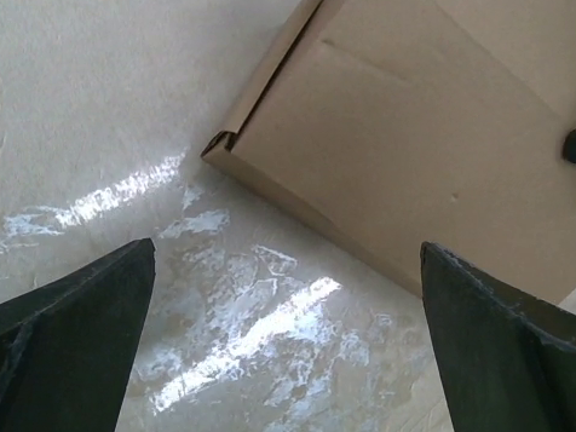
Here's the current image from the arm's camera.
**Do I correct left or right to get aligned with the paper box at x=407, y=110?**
right

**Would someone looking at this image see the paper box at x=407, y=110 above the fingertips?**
yes

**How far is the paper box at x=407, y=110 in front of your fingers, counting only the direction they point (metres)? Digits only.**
0.060

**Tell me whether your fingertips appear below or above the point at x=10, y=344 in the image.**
above

